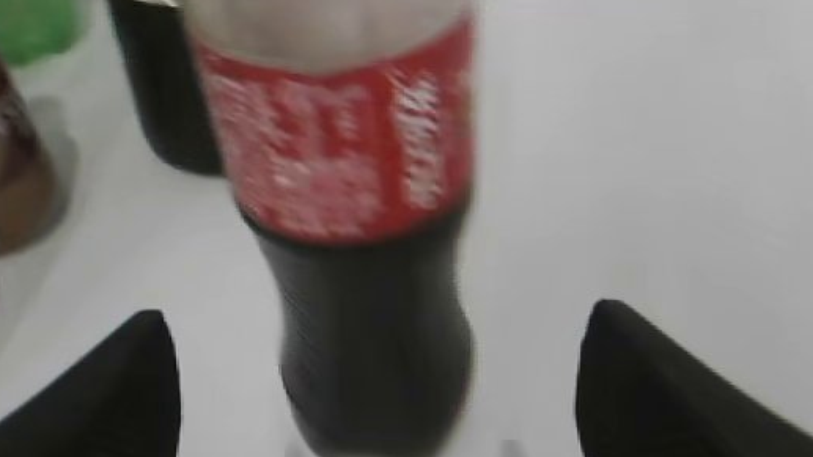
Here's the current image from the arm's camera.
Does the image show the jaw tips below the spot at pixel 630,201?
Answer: Yes.
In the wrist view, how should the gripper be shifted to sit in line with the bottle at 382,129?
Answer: Right 0.001 m, up 0.029 m.
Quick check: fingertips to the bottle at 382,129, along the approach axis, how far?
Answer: About 0.034 m.
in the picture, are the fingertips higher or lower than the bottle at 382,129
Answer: Lower.
